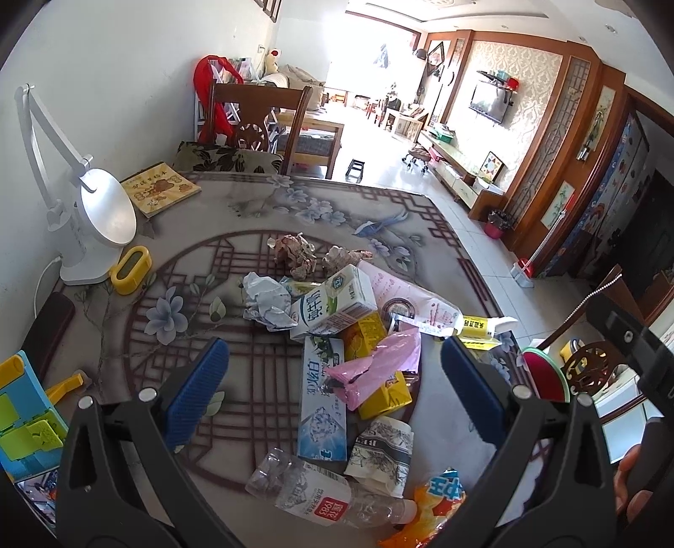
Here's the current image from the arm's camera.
**Question:** Find the depth of the spot at pixel [276, 52]. Reply in plain English.
**Answer:** Maybe 7ft.

**Question:** Depth-wise, the table @ [261, 211] or the spot at pixel [291, 406]: which comes first? Reply in plain English.
**Answer:** The spot at pixel [291, 406] is in front.

**Question:** Where along the depth axis is the spot at pixel [458, 201], counting from the camera? Reply in plain English.
**Answer:** 9ft or so.

**Question:** Depth check: is the spot at pixel [540, 223] in front of the spot at pixel [437, 65] from the camera's point of view? Answer yes or no.
**Answer:** yes

**Question:** How far is the spot at pixel [389, 167] from where the picture was taken? Reply in plain English.
**Answer:** Looks like 10ft.

